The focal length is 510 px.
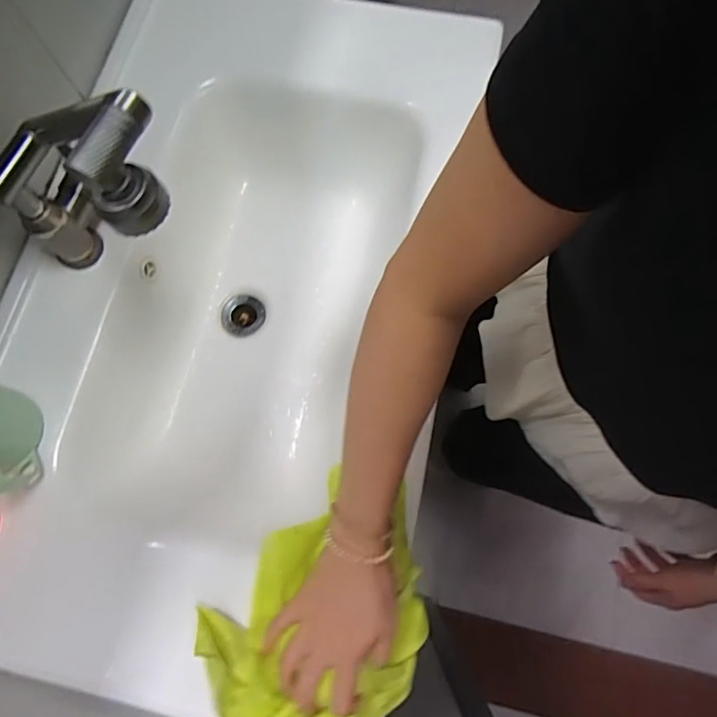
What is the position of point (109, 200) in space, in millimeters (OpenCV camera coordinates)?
(-169, -108, 332)

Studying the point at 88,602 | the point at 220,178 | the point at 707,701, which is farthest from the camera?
the point at 707,701

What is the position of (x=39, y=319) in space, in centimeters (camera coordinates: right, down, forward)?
(-34.0, -4.3, 52.7)

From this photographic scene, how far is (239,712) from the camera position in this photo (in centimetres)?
43.8

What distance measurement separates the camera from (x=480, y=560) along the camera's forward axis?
130.5cm

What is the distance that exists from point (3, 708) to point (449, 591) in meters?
1.011

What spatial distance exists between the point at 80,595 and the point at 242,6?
2.329ft

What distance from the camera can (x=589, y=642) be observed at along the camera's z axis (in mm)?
1192

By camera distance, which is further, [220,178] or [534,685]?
[534,685]

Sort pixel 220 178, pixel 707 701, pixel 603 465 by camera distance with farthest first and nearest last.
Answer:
pixel 707 701 > pixel 220 178 > pixel 603 465

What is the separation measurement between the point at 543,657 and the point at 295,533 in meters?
1.008

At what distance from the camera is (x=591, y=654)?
1.178 metres

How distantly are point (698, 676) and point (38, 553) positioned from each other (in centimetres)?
134.3

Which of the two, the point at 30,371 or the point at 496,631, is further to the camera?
the point at 496,631

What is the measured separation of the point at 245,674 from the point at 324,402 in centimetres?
28.7

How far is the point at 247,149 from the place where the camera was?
0.659 meters

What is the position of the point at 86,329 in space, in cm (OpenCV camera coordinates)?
(-30.4, -3.4, 55.4)

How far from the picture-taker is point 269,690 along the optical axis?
16.99 inches

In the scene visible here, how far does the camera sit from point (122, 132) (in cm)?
31.0

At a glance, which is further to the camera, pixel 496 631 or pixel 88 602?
pixel 496 631

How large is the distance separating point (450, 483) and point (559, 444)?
976 millimetres

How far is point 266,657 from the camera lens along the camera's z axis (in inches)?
17.34

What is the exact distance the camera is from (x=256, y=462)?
1.963 feet
